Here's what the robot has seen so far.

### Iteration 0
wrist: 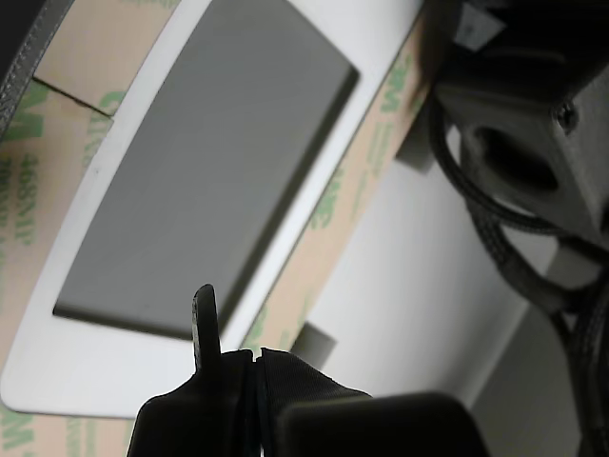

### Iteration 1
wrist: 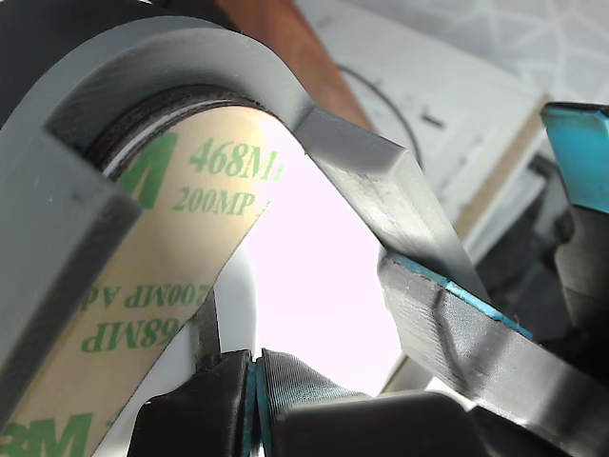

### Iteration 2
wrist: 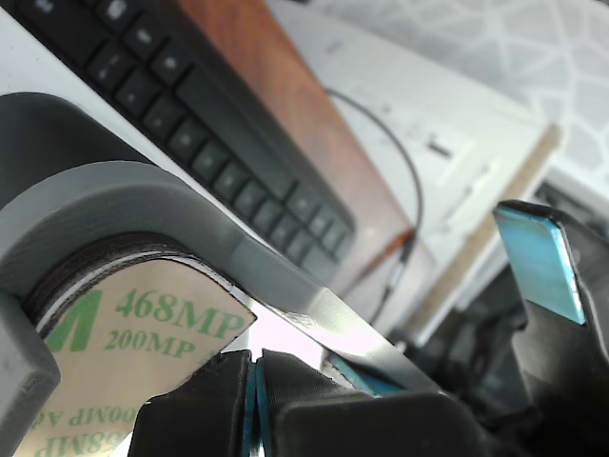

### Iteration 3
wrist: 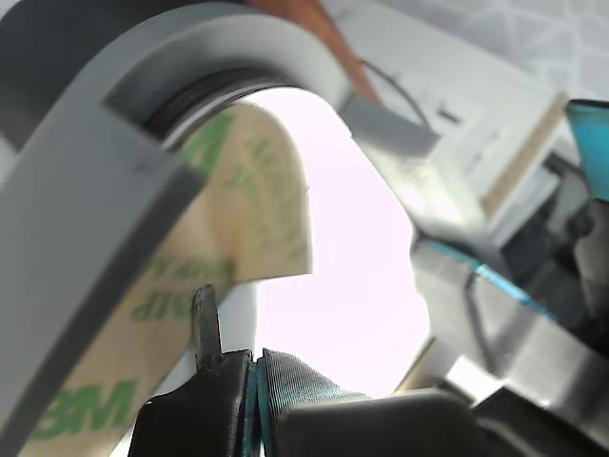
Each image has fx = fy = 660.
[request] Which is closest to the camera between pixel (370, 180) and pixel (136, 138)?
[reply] Between pixel (370, 180) and pixel (136, 138), the one more in the foreground is pixel (136, 138).
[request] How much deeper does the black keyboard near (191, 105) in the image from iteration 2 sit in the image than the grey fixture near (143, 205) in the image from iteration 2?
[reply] The offset in depth of the black keyboard near (191, 105) in the image from iteration 2 relative to the grey fixture near (143, 205) in the image from iteration 2 is 39 cm.
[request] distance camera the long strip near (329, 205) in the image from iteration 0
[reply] The z-distance from the camera to the long strip near (329, 205) in the image from iteration 0 is 24 cm.
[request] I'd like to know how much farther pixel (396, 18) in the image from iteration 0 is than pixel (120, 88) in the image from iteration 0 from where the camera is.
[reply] Pixel (396, 18) in the image from iteration 0 is farther from the camera than pixel (120, 88) in the image from iteration 0 by 7 cm.
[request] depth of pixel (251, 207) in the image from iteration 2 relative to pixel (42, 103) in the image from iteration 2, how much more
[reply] Relative to pixel (42, 103) in the image from iteration 2, pixel (251, 207) in the image from iteration 2 is further back by 48 cm.
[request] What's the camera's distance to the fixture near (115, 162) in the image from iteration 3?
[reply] Seen from the camera, the fixture near (115, 162) in the image from iteration 3 lies at a depth of 8 cm.
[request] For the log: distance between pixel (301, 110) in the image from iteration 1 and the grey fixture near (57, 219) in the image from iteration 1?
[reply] The segment joining pixel (301, 110) in the image from iteration 1 and the grey fixture near (57, 219) in the image from iteration 1 has a length of 6 cm.
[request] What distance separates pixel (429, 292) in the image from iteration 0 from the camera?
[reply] The scene depth at pixel (429, 292) in the image from iteration 0 is 37 cm.
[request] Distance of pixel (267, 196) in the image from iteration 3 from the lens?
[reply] Pixel (267, 196) in the image from iteration 3 sits 11 cm from the camera.
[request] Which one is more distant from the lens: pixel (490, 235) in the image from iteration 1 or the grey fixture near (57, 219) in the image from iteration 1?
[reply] In terms of distance to the camera, between pixel (490, 235) in the image from iteration 1 and the grey fixture near (57, 219) in the image from iteration 1 the larger belongs to pixel (490, 235) in the image from iteration 1.
